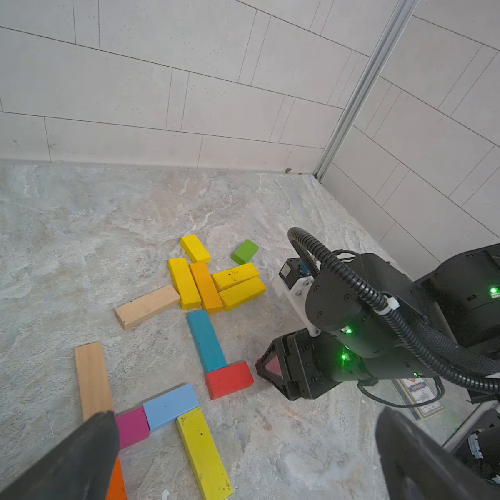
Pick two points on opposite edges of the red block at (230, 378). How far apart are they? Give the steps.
Physical size ~ 6.0 cm
Edges: (207, 387), (250, 372)
Apparent size = sqrt((250 - 207)**2 + (387 - 372)**2) = 46 px
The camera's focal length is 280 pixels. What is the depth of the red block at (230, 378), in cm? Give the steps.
Distance from the camera = focal length * physical size / apparent size = 280 * 6.0 / 46 = 36.5 cm
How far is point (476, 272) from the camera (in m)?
0.206
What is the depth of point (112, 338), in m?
0.359
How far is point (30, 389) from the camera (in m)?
0.291
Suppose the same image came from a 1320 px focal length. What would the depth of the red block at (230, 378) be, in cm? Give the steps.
Distance from the camera = focal length * physical size / apparent size = 1320 * 6.0 / 46 = 172.2 cm
